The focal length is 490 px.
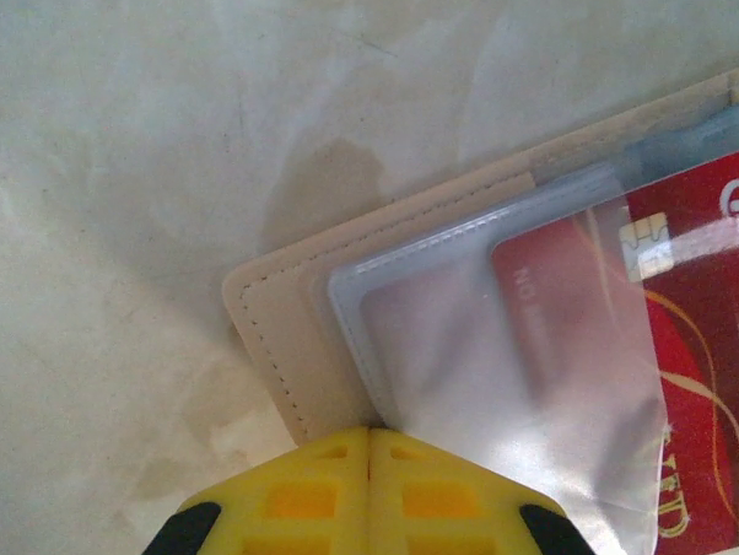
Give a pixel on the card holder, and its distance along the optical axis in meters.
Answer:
(270,330), 0.087 meters

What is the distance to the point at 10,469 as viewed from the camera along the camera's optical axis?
8.3 cm

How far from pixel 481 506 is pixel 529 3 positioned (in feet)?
0.26

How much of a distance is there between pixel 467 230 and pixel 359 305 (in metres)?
0.02

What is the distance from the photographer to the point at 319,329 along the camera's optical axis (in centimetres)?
8.8

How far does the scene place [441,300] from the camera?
86 mm

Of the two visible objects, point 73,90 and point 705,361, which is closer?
point 73,90

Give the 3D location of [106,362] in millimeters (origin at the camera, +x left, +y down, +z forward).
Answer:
(45, 15, 82)

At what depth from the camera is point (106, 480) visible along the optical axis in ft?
0.29

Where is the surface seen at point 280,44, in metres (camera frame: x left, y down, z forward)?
(0.014, -0.036, 0.075)

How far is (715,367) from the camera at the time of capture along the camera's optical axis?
91 millimetres

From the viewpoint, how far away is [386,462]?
0.250 ft

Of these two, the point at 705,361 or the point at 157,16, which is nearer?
the point at 157,16

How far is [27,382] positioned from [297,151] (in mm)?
60

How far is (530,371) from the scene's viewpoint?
9.0cm

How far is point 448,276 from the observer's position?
8.5 cm

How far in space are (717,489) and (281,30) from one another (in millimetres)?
122
